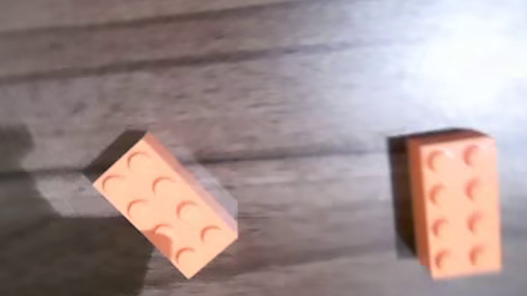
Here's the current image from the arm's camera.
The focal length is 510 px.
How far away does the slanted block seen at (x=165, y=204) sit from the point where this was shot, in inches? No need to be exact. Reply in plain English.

Looks like 5 inches.

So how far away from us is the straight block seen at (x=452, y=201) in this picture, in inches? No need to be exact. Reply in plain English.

Looks like 4 inches.

